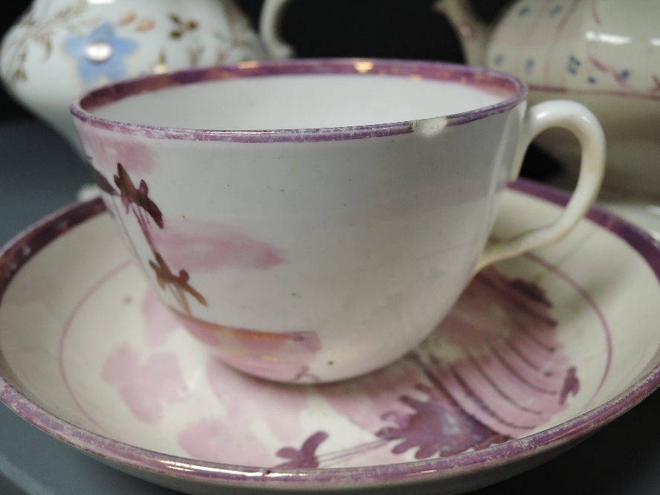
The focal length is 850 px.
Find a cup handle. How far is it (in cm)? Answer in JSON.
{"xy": [586, 176], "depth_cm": 17.5}
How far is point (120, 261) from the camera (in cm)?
21.2
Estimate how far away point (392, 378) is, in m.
0.183
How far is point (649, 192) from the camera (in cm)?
23.0
